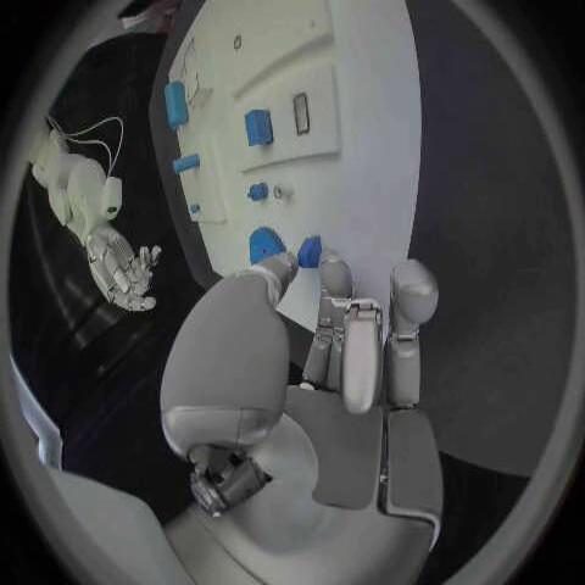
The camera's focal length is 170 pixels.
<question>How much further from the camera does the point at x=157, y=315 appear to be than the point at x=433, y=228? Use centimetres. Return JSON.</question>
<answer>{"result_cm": 80.7}</answer>
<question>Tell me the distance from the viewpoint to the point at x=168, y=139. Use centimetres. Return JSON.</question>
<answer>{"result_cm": 25.9}</answer>
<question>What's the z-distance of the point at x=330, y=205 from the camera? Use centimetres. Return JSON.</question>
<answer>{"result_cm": 12.0}</answer>
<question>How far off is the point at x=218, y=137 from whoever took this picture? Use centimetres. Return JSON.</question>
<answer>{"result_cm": 15.4}</answer>
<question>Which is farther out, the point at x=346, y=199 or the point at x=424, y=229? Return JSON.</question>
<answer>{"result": "point at x=346, y=199"}</answer>
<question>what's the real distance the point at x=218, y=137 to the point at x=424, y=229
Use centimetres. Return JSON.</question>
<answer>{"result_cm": 22.5}</answer>
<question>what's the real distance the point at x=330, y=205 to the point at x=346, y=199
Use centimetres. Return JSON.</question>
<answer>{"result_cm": 1.4}</answer>
